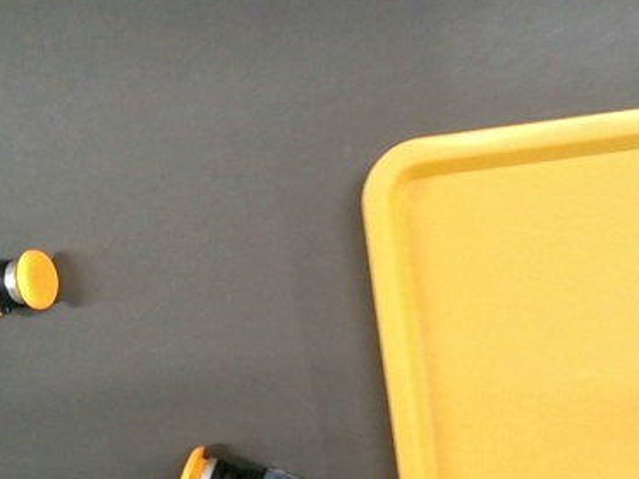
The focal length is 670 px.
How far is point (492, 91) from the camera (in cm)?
41.7
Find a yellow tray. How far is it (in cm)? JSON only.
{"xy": [591, 280], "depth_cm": 44.2}
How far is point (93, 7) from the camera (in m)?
0.41
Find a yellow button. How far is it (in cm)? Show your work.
Pixel: (36, 277)
Opposite edges: (36, 251), (36, 309)
Size in pixels = 309 − 251 = 58 px
True size ≈ 3.8 cm
Depth = focal length × true size / size in pixels = 670 × 3.8 / 58 = 43.9 cm
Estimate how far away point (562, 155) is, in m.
0.42
